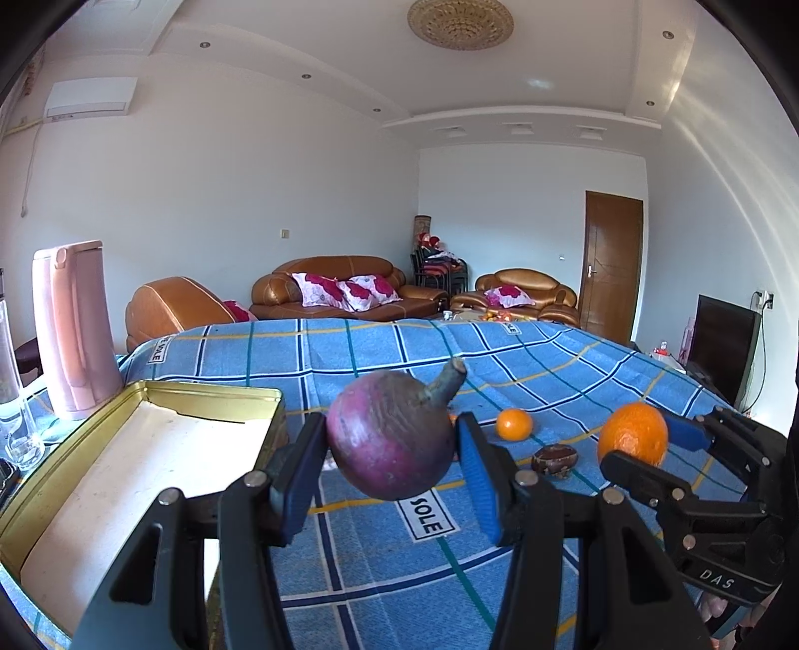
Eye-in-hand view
Query: If a grasp were aimed at the exact centre of this view, on which side of the gripper would the gold tin @ (150, 395) be, right or left?
Result: Left
Query: Which direction, as seen by the camera, would carry the brown fruit @ (555, 459) away from the purple mangosteen @ (392, 440) rather than toward it: left or right?
Result: Right
Query: If the aim is to nudge the purple mangosteen @ (392, 440) so it ends up further from the brown fruit @ (555, 459), should the gripper contact the purple mangosteen @ (392, 440) on its right or left side from the camera's perspective?
Result: Right
